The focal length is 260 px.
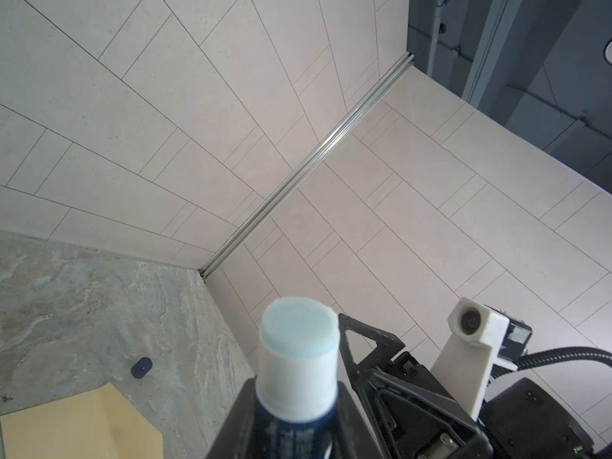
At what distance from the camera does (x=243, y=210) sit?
2.777ft

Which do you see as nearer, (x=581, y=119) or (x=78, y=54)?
(x=78, y=54)

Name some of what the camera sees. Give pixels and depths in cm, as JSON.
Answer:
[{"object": "small dark cap", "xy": [142, 368], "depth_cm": 42.6}]

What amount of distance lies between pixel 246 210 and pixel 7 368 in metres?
0.632

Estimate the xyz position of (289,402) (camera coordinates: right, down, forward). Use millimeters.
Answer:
(-5, 44, 68)

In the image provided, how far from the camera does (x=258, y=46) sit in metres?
0.545

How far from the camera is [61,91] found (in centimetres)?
38.5

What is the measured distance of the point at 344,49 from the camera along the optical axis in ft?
2.261

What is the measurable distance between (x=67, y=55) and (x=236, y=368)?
2.233 ft

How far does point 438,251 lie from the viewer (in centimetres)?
71.2

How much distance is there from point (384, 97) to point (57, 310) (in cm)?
96.6

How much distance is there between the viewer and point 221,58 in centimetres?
51.2

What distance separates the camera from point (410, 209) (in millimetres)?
759

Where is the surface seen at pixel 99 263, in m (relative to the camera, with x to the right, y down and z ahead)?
(-0.462, 0.071, 0.538)

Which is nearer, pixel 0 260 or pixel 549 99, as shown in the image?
pixel 0 260

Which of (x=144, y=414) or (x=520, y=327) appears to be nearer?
(x=520, y=327)

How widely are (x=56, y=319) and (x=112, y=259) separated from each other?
8.34 inches

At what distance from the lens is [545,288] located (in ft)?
2.058
